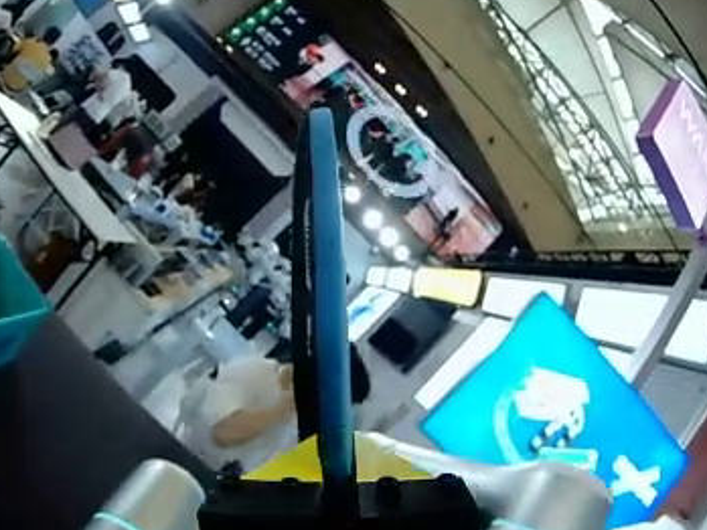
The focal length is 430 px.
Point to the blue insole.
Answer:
[325,302]

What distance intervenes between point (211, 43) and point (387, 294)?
495.8 centimetres

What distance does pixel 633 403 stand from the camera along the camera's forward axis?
1300 mm

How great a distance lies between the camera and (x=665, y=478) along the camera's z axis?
120.8cm

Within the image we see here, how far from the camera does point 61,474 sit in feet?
1.62

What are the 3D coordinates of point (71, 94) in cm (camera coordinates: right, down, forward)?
(-338.2, -209.0, 406.5)

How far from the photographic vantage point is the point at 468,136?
19.976 feet

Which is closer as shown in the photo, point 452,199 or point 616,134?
point 616,134

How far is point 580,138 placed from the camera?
16.532 feet

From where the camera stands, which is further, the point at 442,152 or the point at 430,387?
the point at 442,152

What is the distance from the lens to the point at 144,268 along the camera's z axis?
2.44 meters

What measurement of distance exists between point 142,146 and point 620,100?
6.35 metres

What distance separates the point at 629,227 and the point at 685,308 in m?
3.66

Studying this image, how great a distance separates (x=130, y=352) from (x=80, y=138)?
5.116 feet

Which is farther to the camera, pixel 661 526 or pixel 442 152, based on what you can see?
pixel 442 152

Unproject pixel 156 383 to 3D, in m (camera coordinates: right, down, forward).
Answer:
(-0.949, 0.573, 1.866)

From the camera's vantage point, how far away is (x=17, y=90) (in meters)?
3.17

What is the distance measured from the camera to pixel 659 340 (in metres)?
1.68
